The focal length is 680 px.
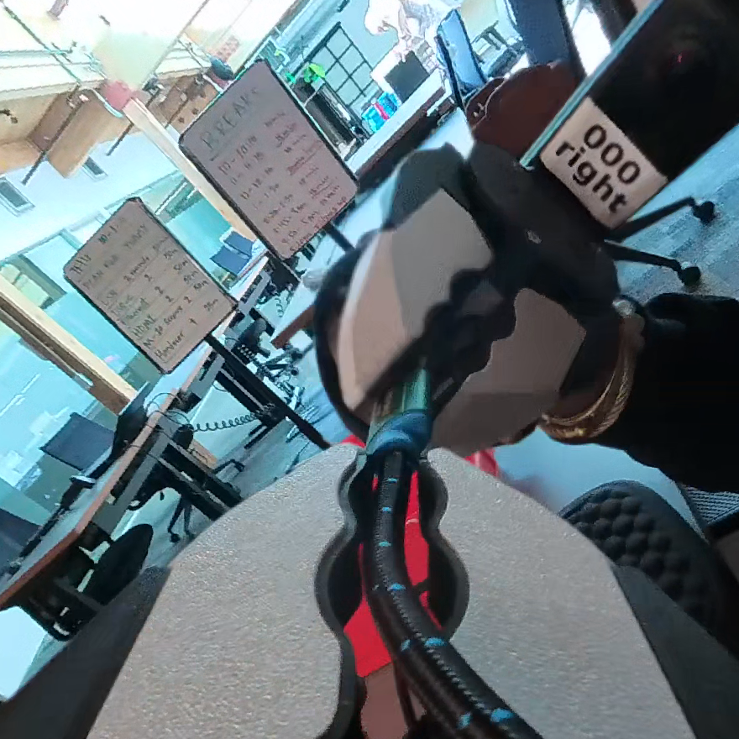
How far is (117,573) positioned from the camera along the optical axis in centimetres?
295.0

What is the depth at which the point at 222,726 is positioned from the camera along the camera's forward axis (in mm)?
66

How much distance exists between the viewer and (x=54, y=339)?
4816 millimetres

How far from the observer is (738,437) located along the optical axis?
1.191ft

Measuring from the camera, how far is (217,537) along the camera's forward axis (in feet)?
0.322

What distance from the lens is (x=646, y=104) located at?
23.4 cm

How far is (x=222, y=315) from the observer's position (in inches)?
66.79

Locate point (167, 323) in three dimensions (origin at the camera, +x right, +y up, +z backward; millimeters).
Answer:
(-481, 83, -1689)

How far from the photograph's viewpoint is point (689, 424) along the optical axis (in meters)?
0.351
